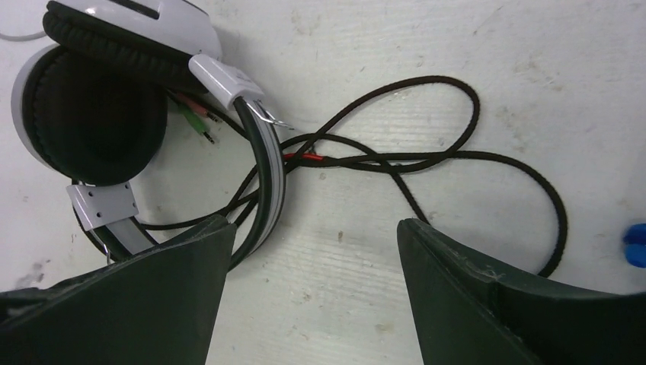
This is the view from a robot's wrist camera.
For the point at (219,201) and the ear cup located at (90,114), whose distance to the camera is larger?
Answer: the point at (219,201)
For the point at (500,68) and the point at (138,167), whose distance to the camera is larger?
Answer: the point at (138,167)
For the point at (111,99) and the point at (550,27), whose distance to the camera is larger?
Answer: the point at (111,99)
